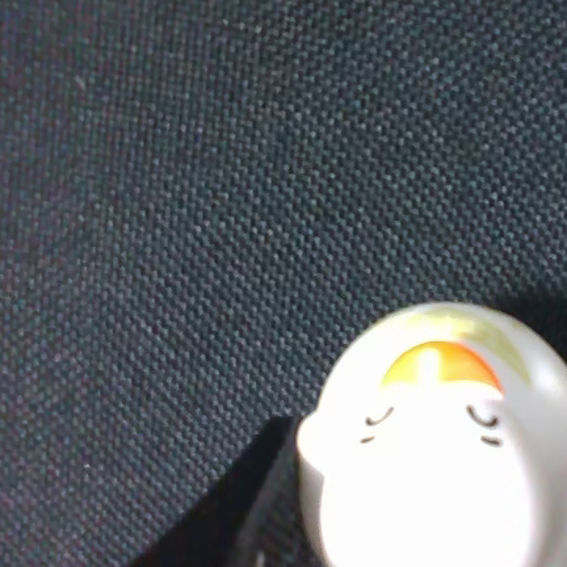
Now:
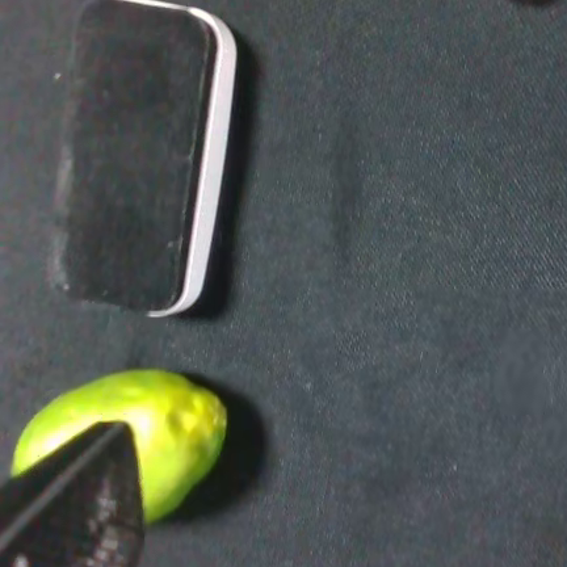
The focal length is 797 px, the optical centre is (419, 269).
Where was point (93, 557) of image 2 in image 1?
on the gripper
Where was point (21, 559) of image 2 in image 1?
on the gripper
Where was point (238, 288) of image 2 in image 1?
out of view
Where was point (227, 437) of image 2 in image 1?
out of view
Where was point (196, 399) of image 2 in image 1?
out of view
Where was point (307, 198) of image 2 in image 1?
out of view
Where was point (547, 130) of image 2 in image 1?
out of view
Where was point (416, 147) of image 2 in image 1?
out of view
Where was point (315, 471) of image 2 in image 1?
out of view
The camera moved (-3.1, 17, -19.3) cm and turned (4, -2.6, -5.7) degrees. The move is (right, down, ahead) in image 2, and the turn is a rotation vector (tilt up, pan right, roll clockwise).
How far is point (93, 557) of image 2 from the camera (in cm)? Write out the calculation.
Match in image 1: it moves with the camera, so can't triangulate
Depth ≈ 10.8 cm
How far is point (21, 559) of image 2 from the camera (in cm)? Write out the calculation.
Match in image 1: it moves with the camera, so can't triangulate
Depth ≈ 9.2 cm
